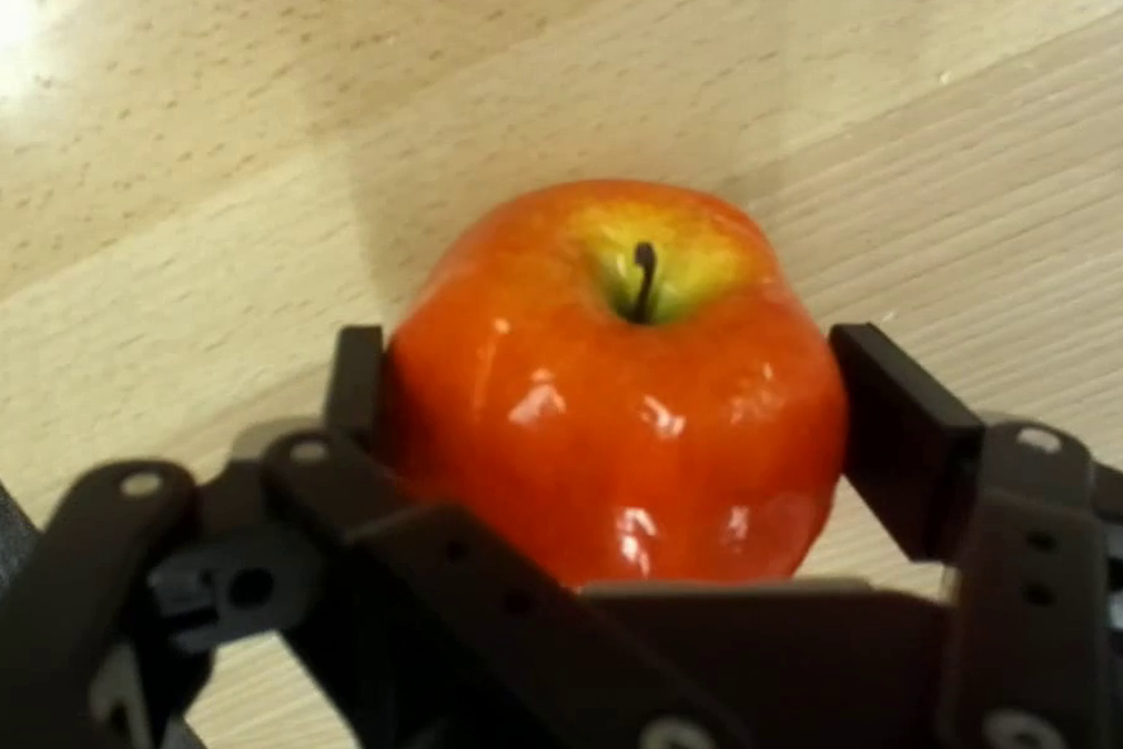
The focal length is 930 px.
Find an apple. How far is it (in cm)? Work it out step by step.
Position in the image: (621, 405)
Endpoints: (388, 383), (841, 383)
Size in the image = 841 − 388 = 453 px
Actual size ≈ 6.8 cm
Depth = focal length × actual size ÷ size in the image = 930 × 6.8 ÷ 453 = 14.0 cm
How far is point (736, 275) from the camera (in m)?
0.149
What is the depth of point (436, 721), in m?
0.083
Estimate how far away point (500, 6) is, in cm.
17.3
